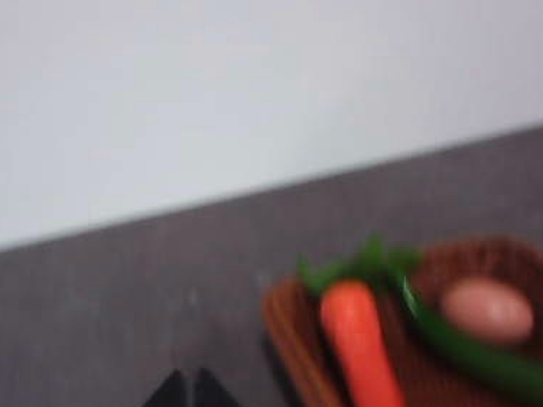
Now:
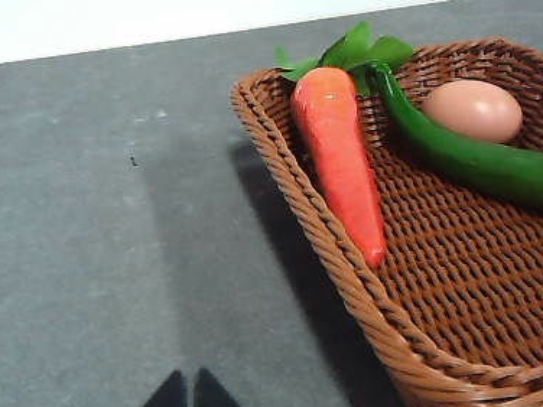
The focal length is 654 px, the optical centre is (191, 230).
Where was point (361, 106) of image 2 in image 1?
[382, 310]
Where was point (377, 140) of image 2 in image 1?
[400, 336]
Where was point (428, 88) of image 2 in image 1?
[442, 286]
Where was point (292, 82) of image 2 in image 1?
[316, 296]
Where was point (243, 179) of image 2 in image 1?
[278, 377]
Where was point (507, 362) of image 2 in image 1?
out of view
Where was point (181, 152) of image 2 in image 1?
[217, 345]
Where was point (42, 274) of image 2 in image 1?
out of view
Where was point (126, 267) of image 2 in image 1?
out of view
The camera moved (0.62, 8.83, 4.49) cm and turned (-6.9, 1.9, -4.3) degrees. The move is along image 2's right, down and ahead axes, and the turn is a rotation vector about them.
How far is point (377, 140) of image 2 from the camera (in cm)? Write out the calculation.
Same point in image 1: (400, 336)
Lens distortion: small
Corrected for the turn = (400, 336) rotated by (6.9, -1.9, 4.3) degrees = (368, 270)
Disparity in y = 270 - 140 = 130 px
Pixels from centre = 270 - 230 = 40 px
Depth = (focal length · move down - pixels from centre · move ahead) / disparity = (654 · 8.83 - 40 · 4.49) / 130 = (5774.82 - 179.6) / 130 = 5595.22 / 130 = 43.0 cm
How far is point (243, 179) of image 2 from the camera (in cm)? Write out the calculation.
Same point in image 1: (278, 377)
Lens distortion: small
Corrected for the turn = (278, 377) rotated by (6.9, -1.9, 4.3) degrees = (246, 301)
Disparity in y = 301 - 179 = 122 px
Pixels from centre = 301 - 230 = 71 px
Depth = (focal length · move down - pixels from centre · move ahead) / disparity = (654 · 8.83 - 71 · 4.49) / 122 = (5774.82 - 318.79) / 122 = 5456.03 / 122 = 44.7 cm
